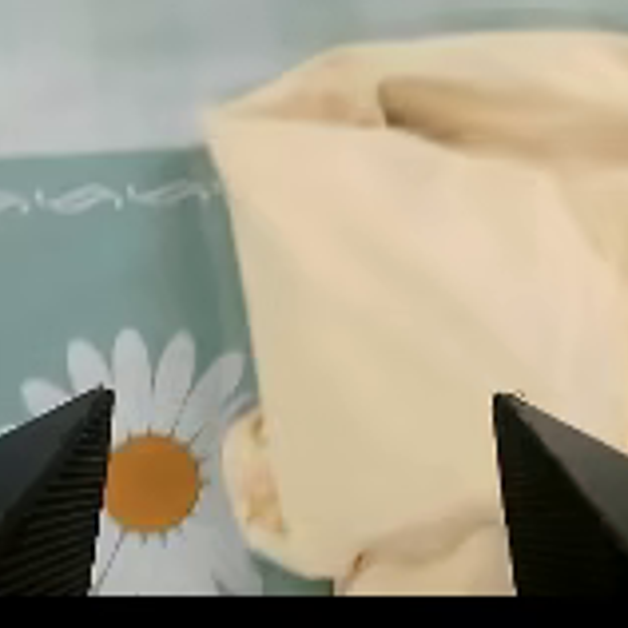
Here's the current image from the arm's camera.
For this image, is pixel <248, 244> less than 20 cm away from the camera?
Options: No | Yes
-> No
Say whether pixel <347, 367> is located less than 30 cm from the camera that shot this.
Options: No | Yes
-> No
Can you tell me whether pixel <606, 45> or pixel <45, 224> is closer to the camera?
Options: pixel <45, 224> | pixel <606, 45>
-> pixel <45, 224>
